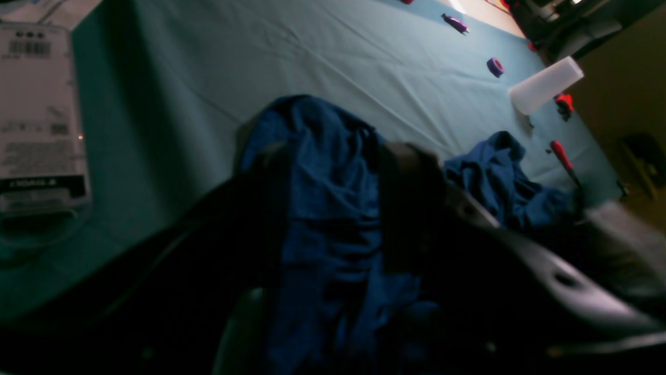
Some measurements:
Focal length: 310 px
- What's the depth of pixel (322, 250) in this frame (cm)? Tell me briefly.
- The camera sees pixel (322, 250) at a depth of 26 cm.
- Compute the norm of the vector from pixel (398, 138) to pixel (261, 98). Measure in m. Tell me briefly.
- From pixel (398, 138) to pixel (261, 98) it is 0.18 m.
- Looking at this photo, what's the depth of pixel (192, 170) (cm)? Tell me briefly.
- The camera sees pixel (192, 170) at a depth of 24 cm.
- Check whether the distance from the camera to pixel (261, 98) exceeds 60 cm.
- no
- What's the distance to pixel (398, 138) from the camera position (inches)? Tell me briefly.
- The distance between the lens and pixel (398, 138) is 16 in.
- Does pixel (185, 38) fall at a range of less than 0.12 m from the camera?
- no
